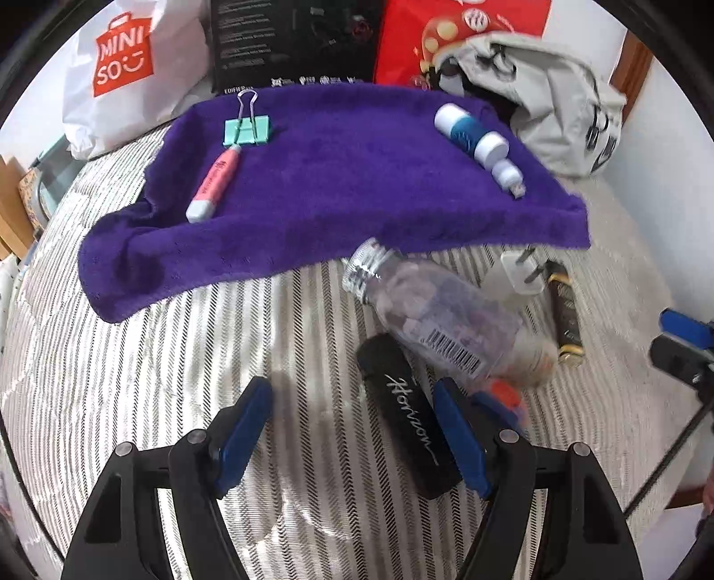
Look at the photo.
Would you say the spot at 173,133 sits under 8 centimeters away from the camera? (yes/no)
No.
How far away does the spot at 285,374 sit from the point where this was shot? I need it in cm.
It's about 12.6 centimeters away.
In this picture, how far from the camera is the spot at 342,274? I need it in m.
Looks like 0.153 meters.
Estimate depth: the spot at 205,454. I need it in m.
0.064 meters.
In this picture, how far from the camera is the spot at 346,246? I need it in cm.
Estimated at 14.5 centimeters.
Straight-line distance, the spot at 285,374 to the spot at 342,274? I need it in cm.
Estimated: 6.3 centimeters.
